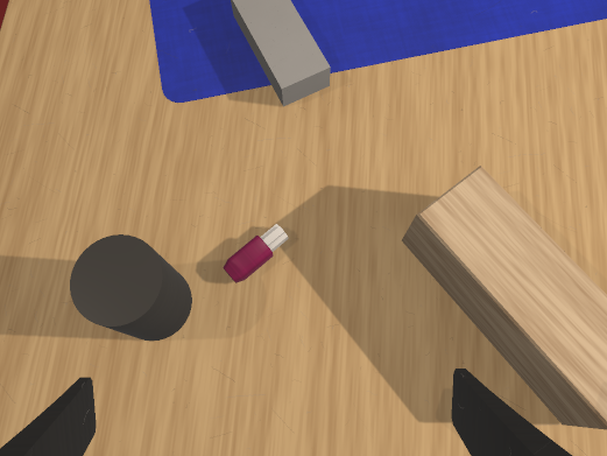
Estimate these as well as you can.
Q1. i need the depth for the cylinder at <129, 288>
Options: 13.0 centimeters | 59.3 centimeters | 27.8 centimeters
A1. 27.8 centimeters

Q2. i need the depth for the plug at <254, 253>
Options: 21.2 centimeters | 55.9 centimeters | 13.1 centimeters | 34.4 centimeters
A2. 34.4 centimeters

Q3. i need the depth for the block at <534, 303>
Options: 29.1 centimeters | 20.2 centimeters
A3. 29.1 centimeters

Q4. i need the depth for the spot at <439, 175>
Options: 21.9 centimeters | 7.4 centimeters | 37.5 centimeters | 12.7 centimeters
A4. 37.5 centimeters

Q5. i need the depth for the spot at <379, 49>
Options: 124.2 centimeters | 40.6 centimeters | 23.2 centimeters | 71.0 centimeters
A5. 40.6 centimeters

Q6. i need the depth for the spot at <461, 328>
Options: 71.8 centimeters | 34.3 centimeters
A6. 34.3 centimeters

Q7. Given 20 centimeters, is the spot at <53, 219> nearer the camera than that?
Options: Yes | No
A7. No

